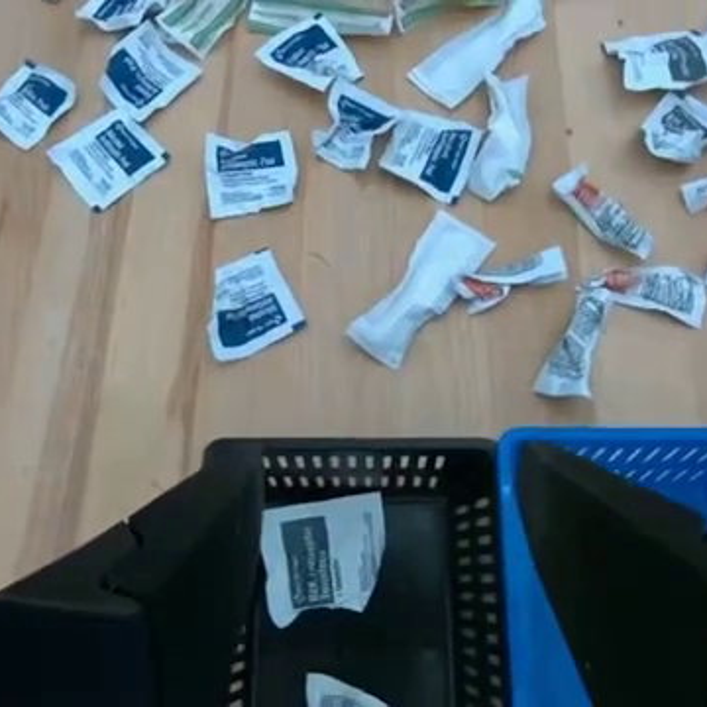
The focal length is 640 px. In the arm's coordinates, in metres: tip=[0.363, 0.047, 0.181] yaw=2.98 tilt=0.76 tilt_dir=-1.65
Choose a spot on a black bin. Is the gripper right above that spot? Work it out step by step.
Black bin: at (381, 515)
Where the gripper would land: (383, 558)
Offset right in the image ≈ 0.000 m
Offset up in the image ≈ 0.018 m
Image right, in the arm's axes = (cos(yaw), sin(yaw)) = (cos(2.98), sin(2.98)) = (-0.987, 0.161)
Image up, in the arm's axes = (-sin(yaw), cos(yaw)) = (-0.161, -0.987)
Move = offset right × image right + offset up × image up = 0.000 × (-0.987, 0.161) + 0.018 × (-0.161, -0.987) = (-0.003, -0.018) m
Goal = tip + move = (0.363, 0.047) + (-0.003, -0.018) = (0.360, 0.029) m
Length of the move = √((-0.003)² + (-0.018)²) = 0.018 m
Lined up (within 0.02 m)? 0.018 < 0.02, so yes
